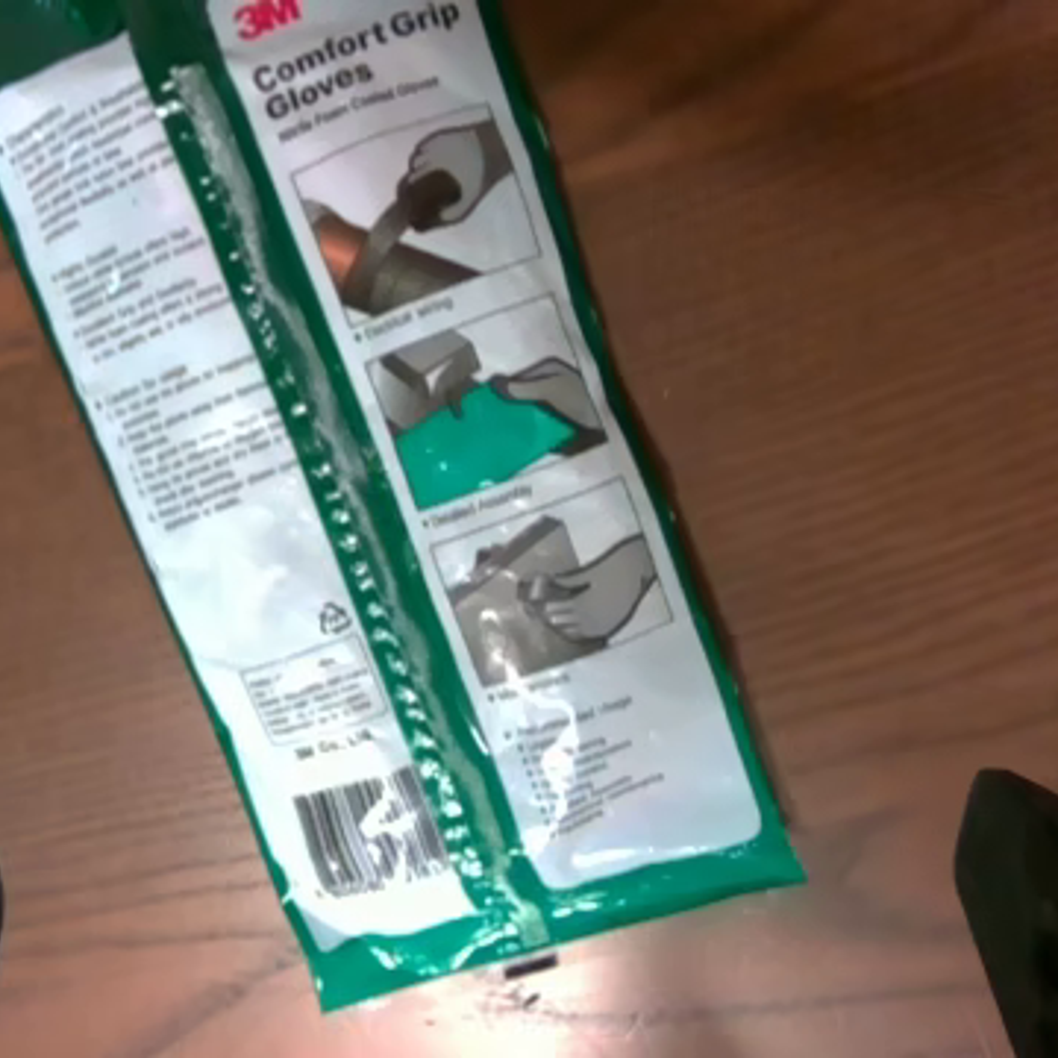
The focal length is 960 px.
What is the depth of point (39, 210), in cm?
23.7
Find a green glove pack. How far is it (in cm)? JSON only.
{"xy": [268, 177], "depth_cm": 22.5}
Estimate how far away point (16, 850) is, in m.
0.28
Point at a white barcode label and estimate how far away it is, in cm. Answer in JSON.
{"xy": [365, 821], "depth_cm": 25.3}
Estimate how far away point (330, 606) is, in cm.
24.3
